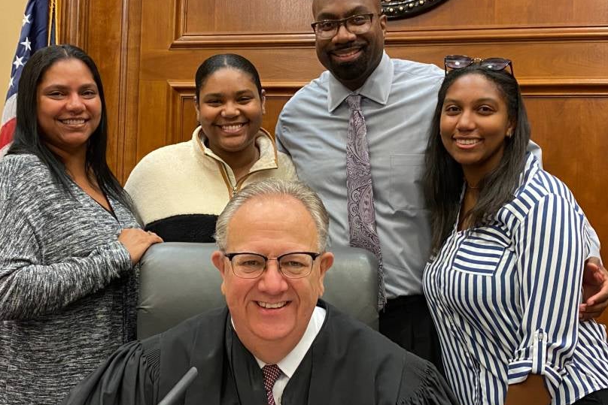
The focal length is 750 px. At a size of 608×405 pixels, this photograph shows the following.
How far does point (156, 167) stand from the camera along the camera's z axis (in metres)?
2.33

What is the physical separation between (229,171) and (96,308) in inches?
22.4

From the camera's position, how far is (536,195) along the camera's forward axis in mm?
1854

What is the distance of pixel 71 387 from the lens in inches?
78.9

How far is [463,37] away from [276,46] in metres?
0.79

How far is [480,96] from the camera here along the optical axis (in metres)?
2.04

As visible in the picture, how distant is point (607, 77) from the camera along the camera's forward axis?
9.64 feet

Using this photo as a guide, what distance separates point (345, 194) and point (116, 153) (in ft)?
4.67

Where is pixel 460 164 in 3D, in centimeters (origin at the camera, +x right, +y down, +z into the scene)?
(45, -11, 216)

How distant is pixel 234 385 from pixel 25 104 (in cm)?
107

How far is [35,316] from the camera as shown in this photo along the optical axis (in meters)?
1.94

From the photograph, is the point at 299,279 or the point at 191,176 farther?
the point at 191,176

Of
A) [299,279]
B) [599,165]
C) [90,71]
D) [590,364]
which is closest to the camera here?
[299,279]

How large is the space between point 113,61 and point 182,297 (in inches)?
76.1

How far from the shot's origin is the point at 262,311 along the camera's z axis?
1.50 metres

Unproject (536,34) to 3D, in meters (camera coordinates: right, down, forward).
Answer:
(0.93, -0.67, 2.99)

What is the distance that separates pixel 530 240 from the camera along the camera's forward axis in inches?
71.3

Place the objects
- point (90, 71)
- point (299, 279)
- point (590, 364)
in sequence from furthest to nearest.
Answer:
point (90, 71) → point (590, 364) → point (299, 279)

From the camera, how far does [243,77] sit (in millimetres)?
2252

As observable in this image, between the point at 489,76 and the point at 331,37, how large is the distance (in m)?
0.54

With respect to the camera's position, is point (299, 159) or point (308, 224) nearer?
point (308, 224)

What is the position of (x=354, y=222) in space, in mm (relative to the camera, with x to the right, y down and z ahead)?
(155, 62, 2300)

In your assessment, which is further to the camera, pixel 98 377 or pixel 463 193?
pixel 463 193
